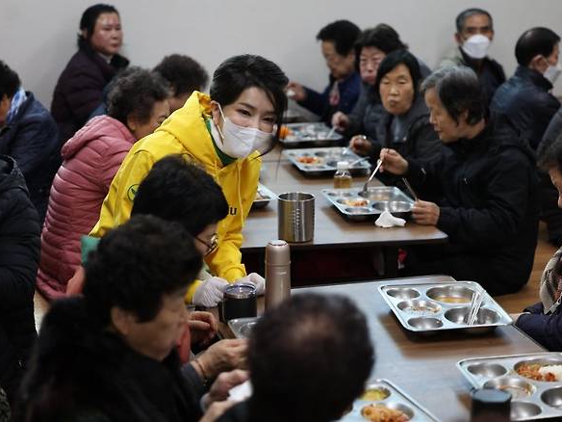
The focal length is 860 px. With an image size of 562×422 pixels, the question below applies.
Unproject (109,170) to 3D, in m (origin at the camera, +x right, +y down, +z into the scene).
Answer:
(-0.70, -0.17, 3.49)

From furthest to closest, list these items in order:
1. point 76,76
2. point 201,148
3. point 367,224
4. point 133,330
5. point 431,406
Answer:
point 76,76 > point 367,224 > point 201,148 > point 431,406 > point 133,330

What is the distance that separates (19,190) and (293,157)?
89.3 inches

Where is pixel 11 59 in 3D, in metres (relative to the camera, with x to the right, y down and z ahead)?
(-1.95, -1.09, 6.18)

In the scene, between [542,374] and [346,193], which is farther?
[346,193]

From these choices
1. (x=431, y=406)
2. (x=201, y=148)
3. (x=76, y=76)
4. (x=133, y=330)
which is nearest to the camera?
(x=133, y=330)

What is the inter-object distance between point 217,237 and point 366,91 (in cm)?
303

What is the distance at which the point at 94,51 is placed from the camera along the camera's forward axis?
5965mm

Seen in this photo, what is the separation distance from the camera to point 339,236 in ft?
10.9

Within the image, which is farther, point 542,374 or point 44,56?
point 44,56

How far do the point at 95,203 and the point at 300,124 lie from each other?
103 inches

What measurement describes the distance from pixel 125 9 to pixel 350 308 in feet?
17.3

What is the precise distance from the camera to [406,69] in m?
4.58

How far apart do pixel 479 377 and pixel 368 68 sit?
3.66 meters

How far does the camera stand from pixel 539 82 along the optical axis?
5.50 m

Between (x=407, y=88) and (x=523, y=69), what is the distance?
1.35 meters

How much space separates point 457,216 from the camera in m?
3.63

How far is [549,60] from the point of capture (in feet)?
18.4

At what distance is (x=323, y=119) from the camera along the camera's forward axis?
6.48 m

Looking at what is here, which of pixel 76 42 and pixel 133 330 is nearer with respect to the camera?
pixel 133 330

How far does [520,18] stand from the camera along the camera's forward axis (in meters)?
6.88

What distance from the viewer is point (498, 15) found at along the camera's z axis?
22.5ft

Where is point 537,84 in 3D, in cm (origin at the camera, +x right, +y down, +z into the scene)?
(165, -81, 550)
